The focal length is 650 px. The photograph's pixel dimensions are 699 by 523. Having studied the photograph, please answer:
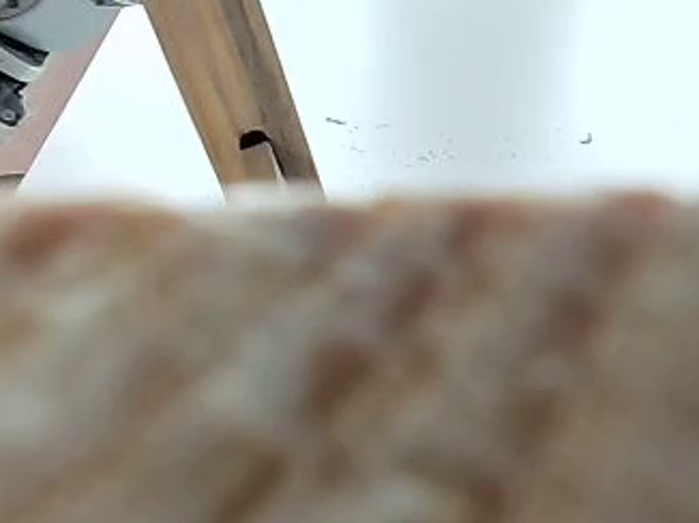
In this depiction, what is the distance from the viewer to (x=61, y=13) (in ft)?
1.034

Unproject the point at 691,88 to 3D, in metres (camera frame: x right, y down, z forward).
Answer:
(0.276, -0.139, 0.517)

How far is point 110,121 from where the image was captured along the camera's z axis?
0.545 metres

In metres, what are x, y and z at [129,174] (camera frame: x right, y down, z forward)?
(-0.157, -0.062, 0.482)

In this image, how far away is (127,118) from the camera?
1.793 feet

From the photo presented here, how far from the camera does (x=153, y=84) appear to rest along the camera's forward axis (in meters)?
0.593

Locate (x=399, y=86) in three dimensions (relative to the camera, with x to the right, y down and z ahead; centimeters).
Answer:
(4.3, -14.7, 55.6)

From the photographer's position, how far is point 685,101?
0.503 meters

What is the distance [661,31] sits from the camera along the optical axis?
1.983 feet

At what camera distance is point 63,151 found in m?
0.513

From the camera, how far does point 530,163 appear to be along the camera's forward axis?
0.452 metres

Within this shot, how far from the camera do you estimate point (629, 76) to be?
54.1 cm

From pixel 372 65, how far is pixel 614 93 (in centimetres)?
21.0
